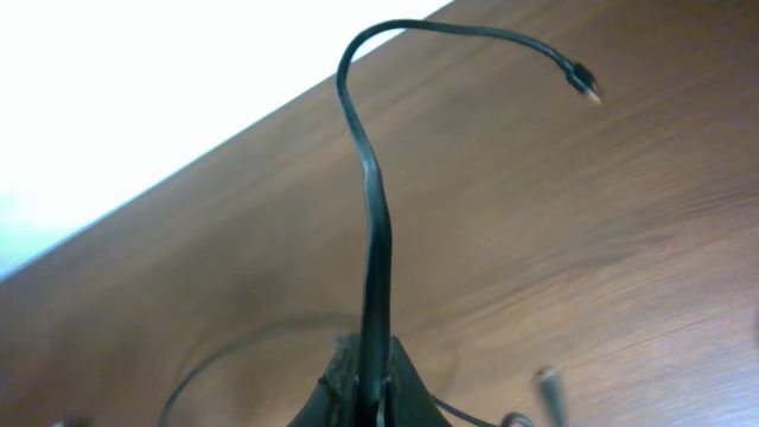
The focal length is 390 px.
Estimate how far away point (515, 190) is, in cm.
43.6
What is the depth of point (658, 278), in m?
0.359
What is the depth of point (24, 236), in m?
0.667
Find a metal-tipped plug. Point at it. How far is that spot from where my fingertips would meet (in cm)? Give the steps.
Where the fingertips would meet: pixel (375, 354), depth: about 9.5 cm
Metal-tipped plug: pixel (581, 77), depth: about 45.2 cm
Forward = object depth - fingertip depth = 45.2 - 9.5 = 35.7 cm
Right of the fingertips: about 24.3 cm
Down from the fingertips: about -19.5 cm
Straight-line distance = sqrt(forward^2 + right^2 + down^2) = sqrt(35.7^2 + 24.3^2 + (-19.5)^2) = 47.4 cm
